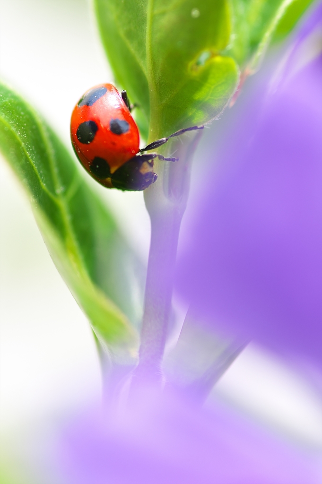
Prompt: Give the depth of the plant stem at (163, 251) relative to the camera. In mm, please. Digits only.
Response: 46

